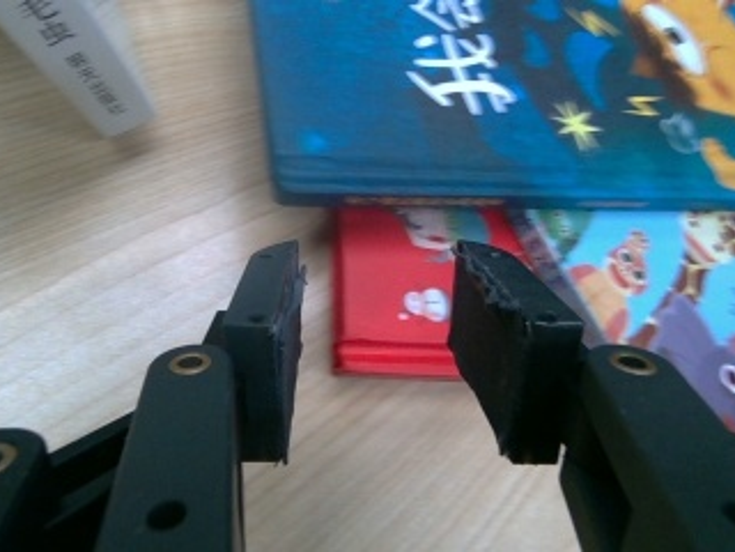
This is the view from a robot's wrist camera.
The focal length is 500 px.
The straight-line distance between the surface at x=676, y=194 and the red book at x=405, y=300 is 0.10 metres.
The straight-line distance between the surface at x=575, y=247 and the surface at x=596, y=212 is 0.02 metres.
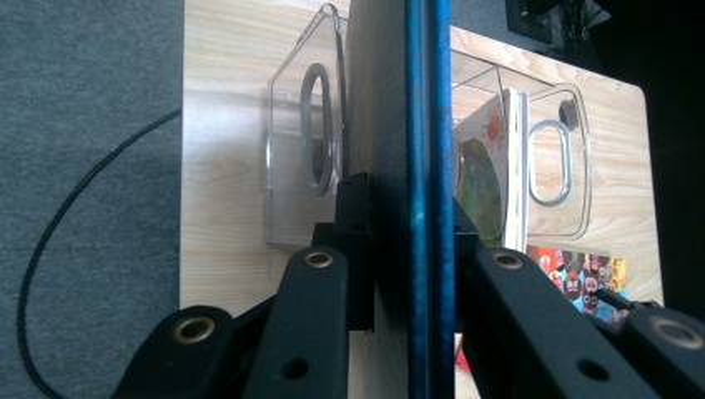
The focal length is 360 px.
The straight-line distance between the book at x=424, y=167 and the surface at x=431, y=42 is 0.02 metres.
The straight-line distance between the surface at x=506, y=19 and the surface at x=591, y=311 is 1.41 metres.
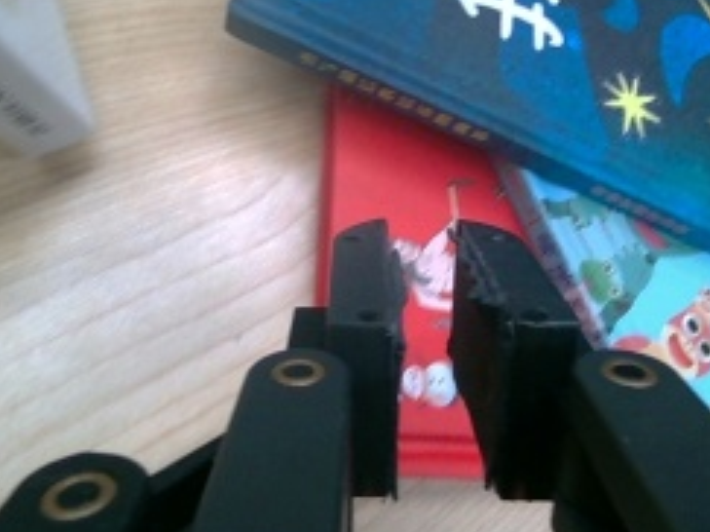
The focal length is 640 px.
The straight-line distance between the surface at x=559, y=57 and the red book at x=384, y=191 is 0.06 metres.
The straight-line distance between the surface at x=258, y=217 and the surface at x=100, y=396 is 0.05 metres.
